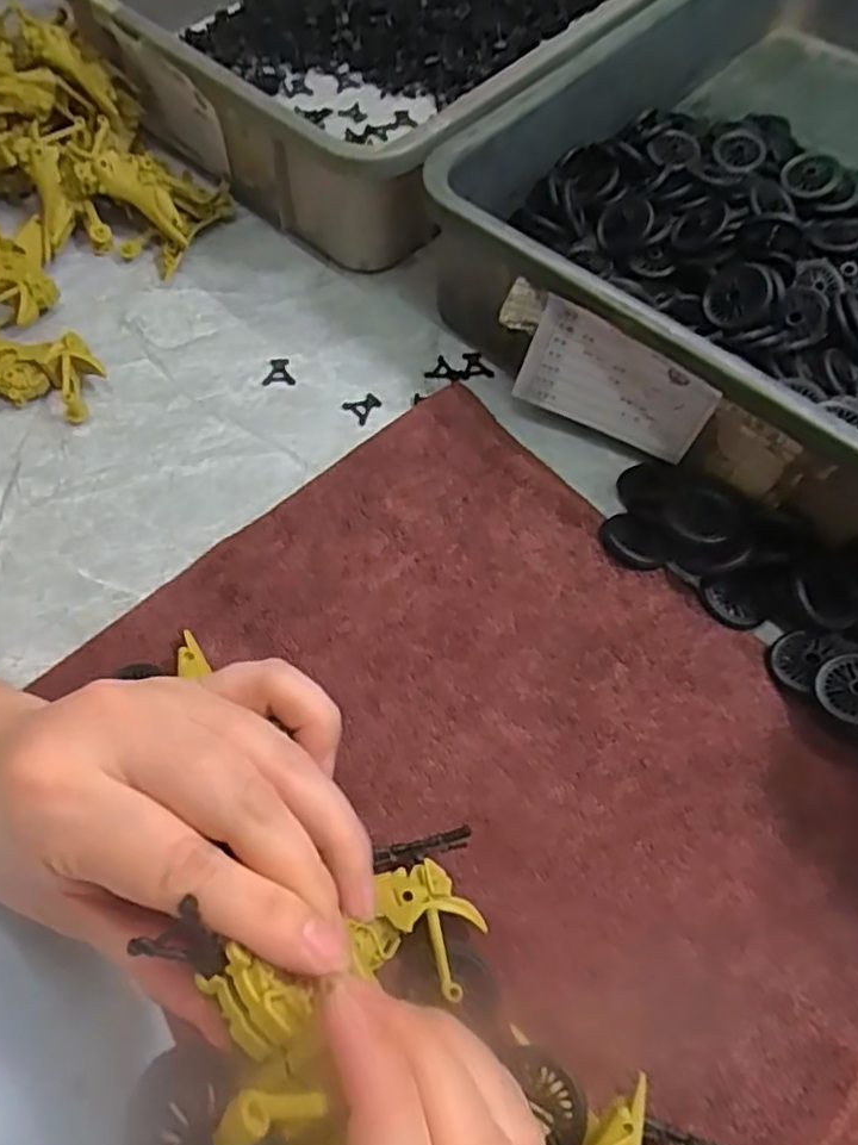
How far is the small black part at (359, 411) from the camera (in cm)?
47.3
